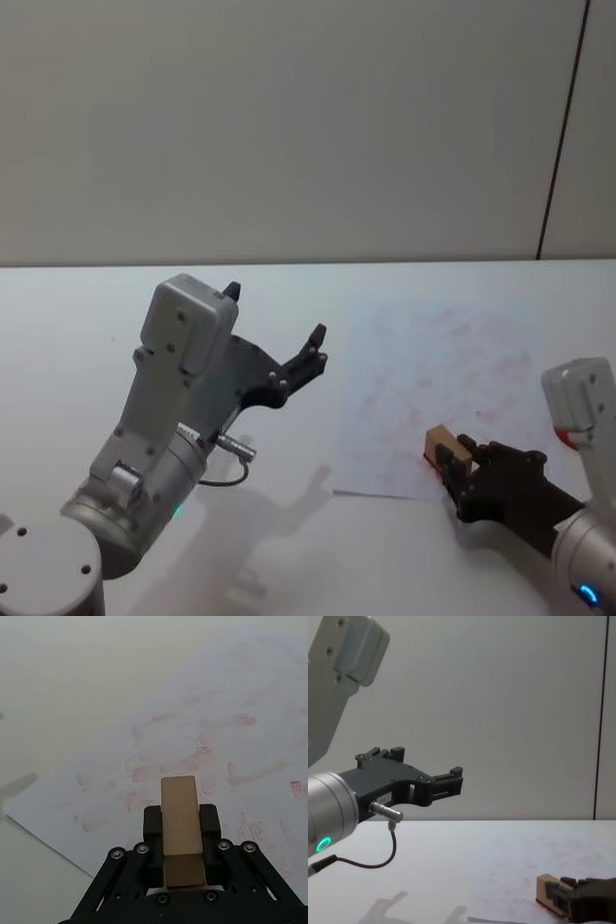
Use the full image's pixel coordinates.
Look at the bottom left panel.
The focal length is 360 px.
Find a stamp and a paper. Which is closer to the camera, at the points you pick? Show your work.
Stamp: pixel (181, 826), depth ≈ 16.3 cm
Paper: pixel (291, 735), depth ≈ 25.3 cm
Comparison: 16.3 < 25.3
Answer: stamp
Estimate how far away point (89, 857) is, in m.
0.191
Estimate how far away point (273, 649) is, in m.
0.343
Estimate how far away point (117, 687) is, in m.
0.309
